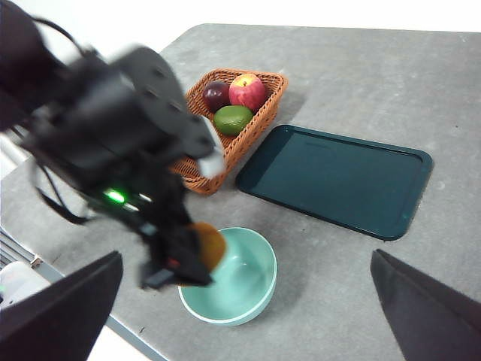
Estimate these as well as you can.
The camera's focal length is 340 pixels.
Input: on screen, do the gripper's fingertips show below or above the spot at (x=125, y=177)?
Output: below
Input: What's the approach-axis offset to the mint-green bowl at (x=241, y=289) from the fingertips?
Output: 24.7 centimetres
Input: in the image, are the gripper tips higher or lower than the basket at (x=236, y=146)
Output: lower
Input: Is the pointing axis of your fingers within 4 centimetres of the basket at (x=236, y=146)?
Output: no
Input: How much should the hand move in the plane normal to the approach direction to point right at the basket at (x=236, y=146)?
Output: 1.7 centimetres left, 7.4 centimetres down
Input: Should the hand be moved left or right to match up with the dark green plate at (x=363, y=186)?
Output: right
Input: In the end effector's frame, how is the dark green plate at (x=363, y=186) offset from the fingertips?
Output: 16.9 centimetres right, 11.5 centimetres down, 35.2 centimetres forward
